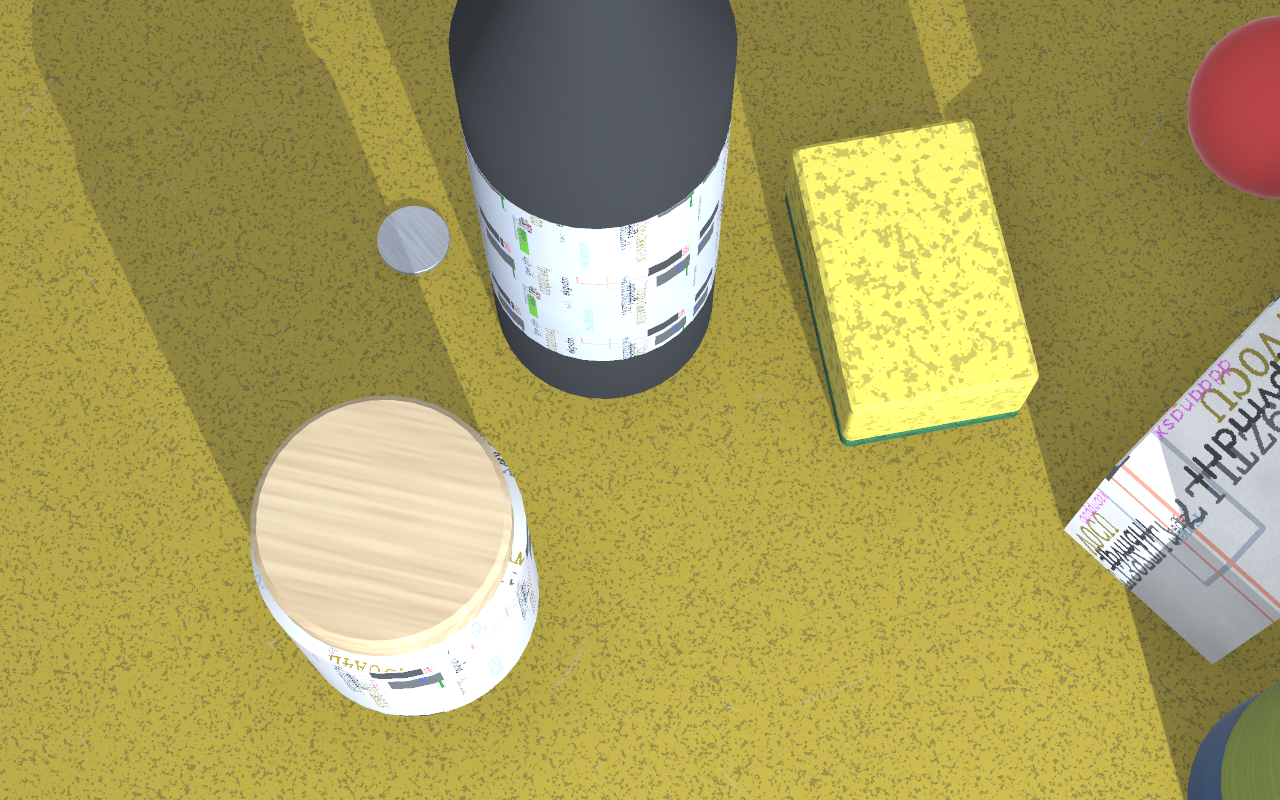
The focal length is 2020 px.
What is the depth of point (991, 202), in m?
0.676
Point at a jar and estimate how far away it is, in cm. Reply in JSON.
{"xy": [396, 554], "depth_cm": 57.0}
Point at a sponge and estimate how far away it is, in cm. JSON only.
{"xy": [909, 282], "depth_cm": 66.6}
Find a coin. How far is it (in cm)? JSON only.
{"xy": [413, 240], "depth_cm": 71.1}
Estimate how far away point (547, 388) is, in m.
0.696
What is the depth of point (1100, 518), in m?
0.647
